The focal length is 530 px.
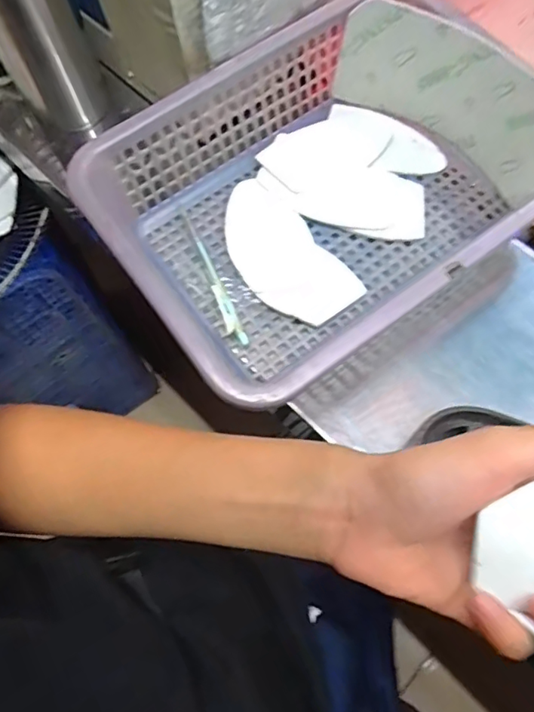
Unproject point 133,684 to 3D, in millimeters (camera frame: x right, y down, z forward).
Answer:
(-56, 136, 221)

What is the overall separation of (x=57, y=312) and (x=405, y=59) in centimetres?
54.6

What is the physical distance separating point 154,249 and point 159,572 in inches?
10.08

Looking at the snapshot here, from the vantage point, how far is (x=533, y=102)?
385 millimetres

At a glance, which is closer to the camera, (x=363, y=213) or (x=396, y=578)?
(x=396, y=578)

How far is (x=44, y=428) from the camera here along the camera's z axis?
27.8cm

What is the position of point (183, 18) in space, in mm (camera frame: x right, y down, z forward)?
(-58, -234, 369)

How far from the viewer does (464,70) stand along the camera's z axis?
1.360 ft

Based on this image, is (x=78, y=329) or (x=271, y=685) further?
(x=78, y=329)

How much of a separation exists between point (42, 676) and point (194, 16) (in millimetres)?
395

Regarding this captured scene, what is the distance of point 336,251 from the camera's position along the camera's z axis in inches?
17.15

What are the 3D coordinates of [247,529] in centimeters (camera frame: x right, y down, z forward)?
(-1.0, 8.3, 25.6)

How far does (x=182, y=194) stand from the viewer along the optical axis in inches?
17.82

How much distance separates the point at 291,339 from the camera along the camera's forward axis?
1.354 ft

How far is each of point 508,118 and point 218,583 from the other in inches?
15.65

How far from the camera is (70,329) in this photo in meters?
0.796

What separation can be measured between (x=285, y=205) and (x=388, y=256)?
9.5cm

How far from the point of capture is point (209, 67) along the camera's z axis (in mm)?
406

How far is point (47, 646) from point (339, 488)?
0.424 feet

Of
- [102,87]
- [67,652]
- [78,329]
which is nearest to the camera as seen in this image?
[67,652]

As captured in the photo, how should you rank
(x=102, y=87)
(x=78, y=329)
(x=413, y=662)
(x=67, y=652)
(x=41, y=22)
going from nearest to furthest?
(x=67, y=652) → (x=41, y=22) → (x=102, y=87) → (x=78, y=329) → (x=413, y=662)

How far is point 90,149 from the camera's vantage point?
383mm

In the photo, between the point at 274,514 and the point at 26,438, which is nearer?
the point at 274,514
